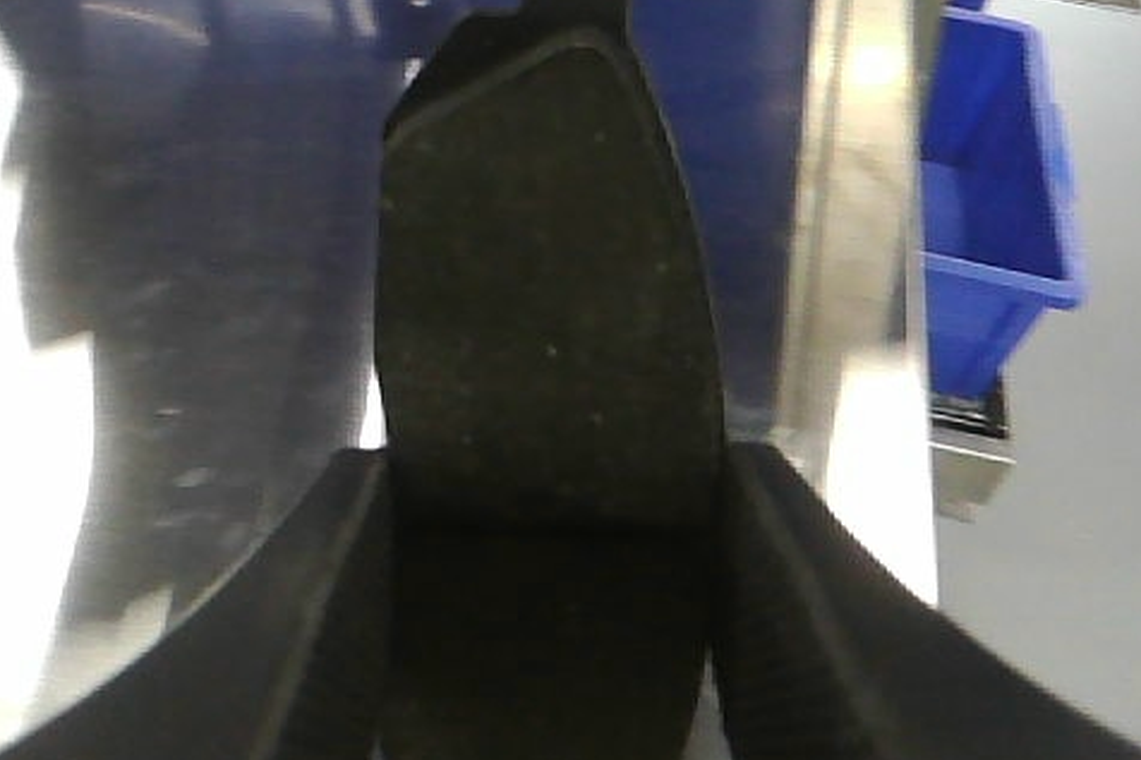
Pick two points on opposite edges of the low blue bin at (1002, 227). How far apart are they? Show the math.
Real size ≈ 31.2 cm
Edges: (994, 18), (1007, 356)
Size in the image = √((1007 − 994)² + (356 − 18)²) = 338 px
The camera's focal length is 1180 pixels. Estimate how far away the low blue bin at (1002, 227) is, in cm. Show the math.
Depth = focal length × real size / size in the image = 1180 × 31.2 / 338 = 108.9 cm
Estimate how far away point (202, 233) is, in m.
0.424
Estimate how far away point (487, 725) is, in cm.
12.0
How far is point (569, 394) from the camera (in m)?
0.115
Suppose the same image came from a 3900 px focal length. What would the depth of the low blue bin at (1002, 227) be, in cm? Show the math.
Depth = focal length × real size / size in the image = 3900 × 31.2 / 338 = 360.0 cm
